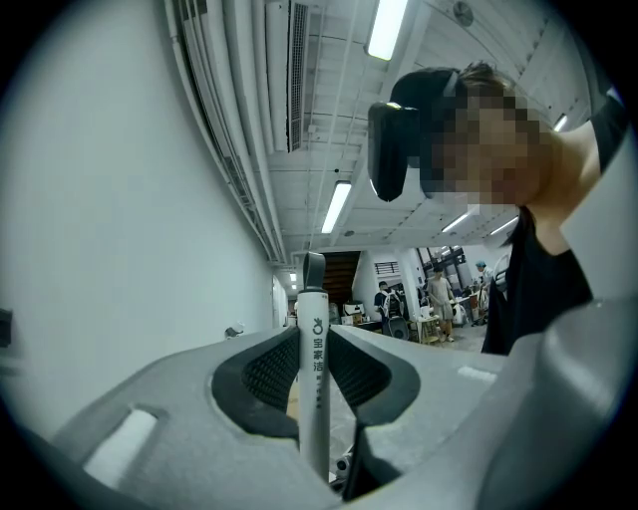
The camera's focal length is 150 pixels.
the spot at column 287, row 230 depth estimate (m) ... 3.251
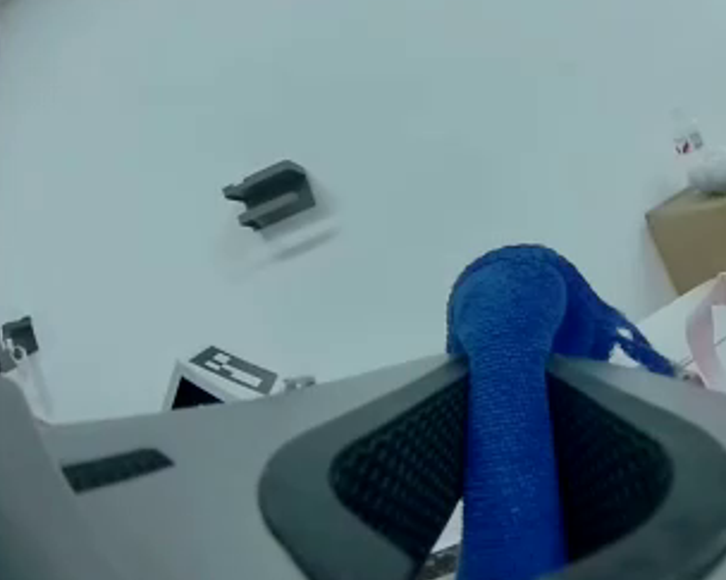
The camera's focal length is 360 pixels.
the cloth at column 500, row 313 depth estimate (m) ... 0.099
